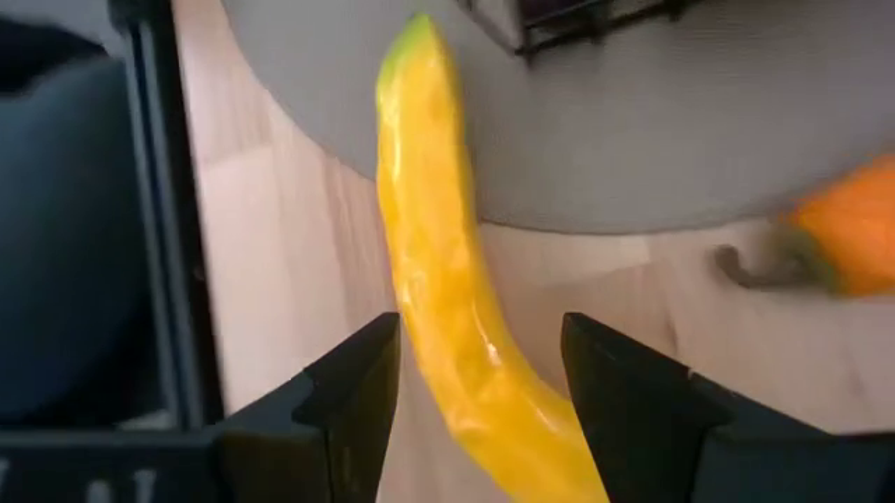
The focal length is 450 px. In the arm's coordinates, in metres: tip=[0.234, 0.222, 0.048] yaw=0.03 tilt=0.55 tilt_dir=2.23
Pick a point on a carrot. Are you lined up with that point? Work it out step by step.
Carrot: at (846, 229)
Where the gripper would land: (531, 311)
Gap right in the picture: about 0.087 m
Gap up in the picture: about 0.024 m
Picture right, in the arm's axes = (cos(yaw), sin(yaw)) = (cos(0.03), sin(0.03)) = (1.000, 0.030)
Picture up, in the arm's axes = (-sin(yaw), cos(yaw)) = (-0.030, 1.000)
Move = gap right * picture right + gap up * picture up = 0.087 * (1.000, 0.030) + 0.024 * (-0.030, 1.000) = (0.086, 0.027) m
Target = tip + move = (0.234, 0.222) + (0.086, 0.027) = (0.320, 0.249) m
Distance to move = sqrt(0.086^2 + 0.027^2) = 0.090 m
Lined up (within 0.02 m)? 0.090 >= 0.02, so no
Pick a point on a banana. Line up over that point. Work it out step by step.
Banana: at (448, 322)
Where the gripper would land: (531, 311)
Gap right in the picture: about -0.020 m
Gap up in the picture: about -0.001 m
Picture right, in the arm's axes = (cos(yaw), sin(yaw)) = (cos(0.03), sin(0.03)) = (1.000, 0.030)
Picture up, in the arm's axes = (-sin(yaw), cos(yaw)) = (-0.030, 1.000)
Move = gap right * picture right + gap up * picture up = -0.020 * (1.000, 0.030) + (-0.001) * (-0.030, 1.000) = (-0.020, -0.002) m
Target = tip + move = (0.234, 0.222) + (-0.020, -0.002) = (0.214, 0.220) m
Distance to move = sqrt((-0.020)^2 + (-0.002)^2) = 0.02010 m
Lined up before moving (within 0.02 m)? 0.02010 >= 0.02, so no
